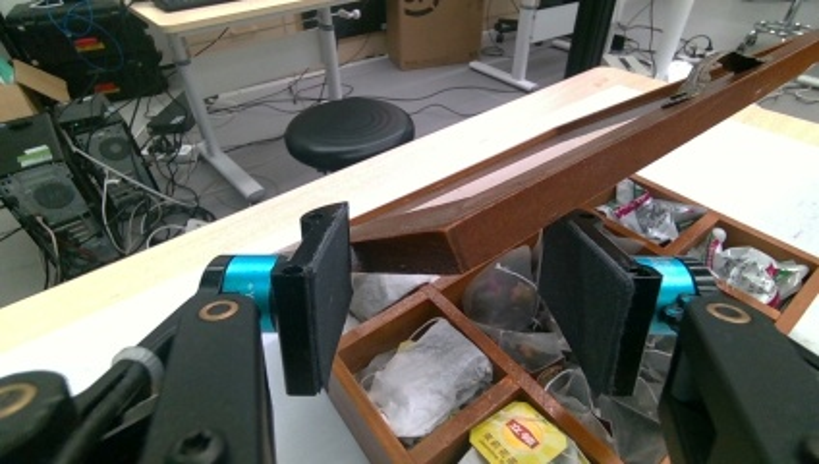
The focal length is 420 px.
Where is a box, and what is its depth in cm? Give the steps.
Pixel: (433, 26)
Edge pixels: (387, 34), (480, 34)
Span in pixels = 480 − 387 = 93 px
Physical span ≈ 56.6 cm
Distance from the camera = focal length × physical span / span in pixels = 420 × 56.6 / 93 = 255.6 cm
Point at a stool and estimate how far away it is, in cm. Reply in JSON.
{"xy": [348, 130], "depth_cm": 98.7}
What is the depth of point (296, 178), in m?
1.677
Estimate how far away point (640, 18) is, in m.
2.809
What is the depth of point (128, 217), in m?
1.412
